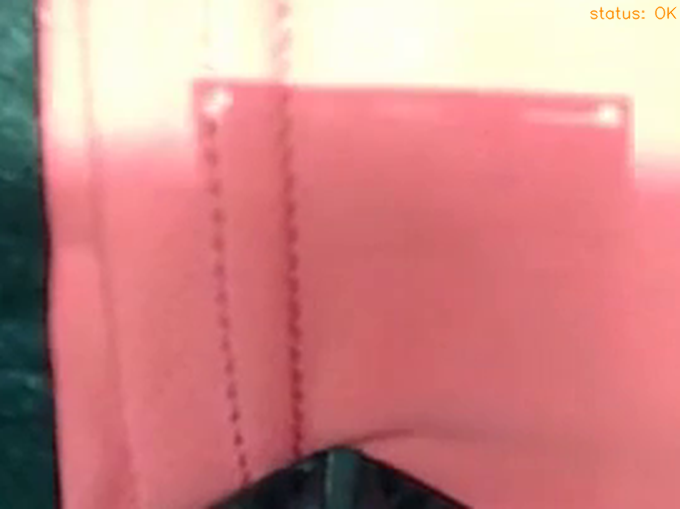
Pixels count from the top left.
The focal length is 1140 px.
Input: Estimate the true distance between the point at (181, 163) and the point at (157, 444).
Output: 0.032 metres
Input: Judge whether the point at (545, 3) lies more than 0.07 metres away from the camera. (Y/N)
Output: Y
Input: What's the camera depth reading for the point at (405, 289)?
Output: 0.125 metres
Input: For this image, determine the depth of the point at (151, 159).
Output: 0.120 metres
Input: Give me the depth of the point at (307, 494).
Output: 0.118 metres
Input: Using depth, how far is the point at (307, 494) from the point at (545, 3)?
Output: 0.056 metres
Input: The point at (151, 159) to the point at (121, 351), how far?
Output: 0.022 metres
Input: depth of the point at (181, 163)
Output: 0.120 metres
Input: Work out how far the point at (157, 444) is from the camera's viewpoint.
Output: 0.128 metres
